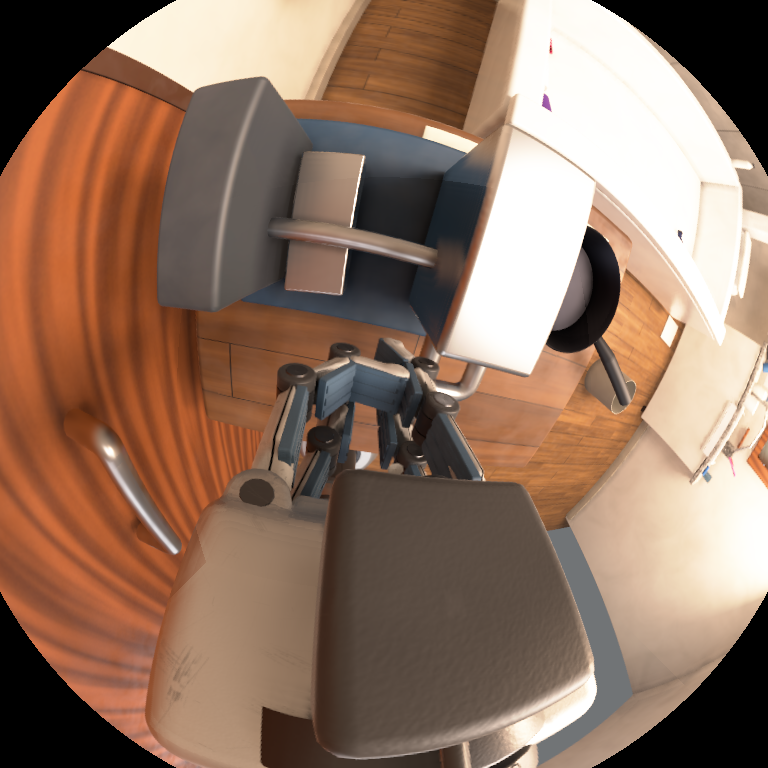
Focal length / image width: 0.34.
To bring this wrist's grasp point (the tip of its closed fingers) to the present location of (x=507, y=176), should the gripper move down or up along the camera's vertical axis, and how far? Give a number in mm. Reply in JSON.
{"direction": "up", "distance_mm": 101}

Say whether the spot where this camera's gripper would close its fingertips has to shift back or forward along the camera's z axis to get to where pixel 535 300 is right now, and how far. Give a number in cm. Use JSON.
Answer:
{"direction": "back", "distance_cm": 2.7}

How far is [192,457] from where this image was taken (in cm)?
41.1

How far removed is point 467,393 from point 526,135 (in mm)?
184

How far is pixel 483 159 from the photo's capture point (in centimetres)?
10.0

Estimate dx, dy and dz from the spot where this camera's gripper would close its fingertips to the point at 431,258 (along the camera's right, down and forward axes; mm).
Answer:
(40, -88, 19)

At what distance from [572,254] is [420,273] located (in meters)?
0.129

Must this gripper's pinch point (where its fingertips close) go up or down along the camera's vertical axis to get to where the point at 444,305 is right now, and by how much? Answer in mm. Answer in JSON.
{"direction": "up", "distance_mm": 43}

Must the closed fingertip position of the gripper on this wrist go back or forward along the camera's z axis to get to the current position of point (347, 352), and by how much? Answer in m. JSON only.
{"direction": "back", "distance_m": 0.031}

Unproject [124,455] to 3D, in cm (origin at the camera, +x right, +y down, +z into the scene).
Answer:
(-22.3, 6.1, 14.1)

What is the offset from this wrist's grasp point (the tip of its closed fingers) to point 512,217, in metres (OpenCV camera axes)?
(0.070, -0.082, -0.049)

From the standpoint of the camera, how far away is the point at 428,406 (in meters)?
0.099

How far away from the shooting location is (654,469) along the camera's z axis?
140.0 cm

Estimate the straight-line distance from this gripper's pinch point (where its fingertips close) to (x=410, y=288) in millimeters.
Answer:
134

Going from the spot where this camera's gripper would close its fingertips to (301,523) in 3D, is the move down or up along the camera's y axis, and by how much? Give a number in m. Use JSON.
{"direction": "down", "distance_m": 0.027}

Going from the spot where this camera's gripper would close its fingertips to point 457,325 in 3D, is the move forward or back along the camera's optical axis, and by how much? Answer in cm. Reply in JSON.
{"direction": "back", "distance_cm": 2.0}

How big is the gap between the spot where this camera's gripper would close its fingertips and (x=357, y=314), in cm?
12.5

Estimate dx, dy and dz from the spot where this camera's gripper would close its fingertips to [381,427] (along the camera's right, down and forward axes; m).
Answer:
(0.005, 0.023, -0.011)

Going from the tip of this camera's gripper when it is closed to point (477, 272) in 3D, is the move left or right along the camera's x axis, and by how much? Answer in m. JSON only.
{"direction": "right", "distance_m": 0.053}

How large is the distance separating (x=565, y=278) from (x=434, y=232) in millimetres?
112
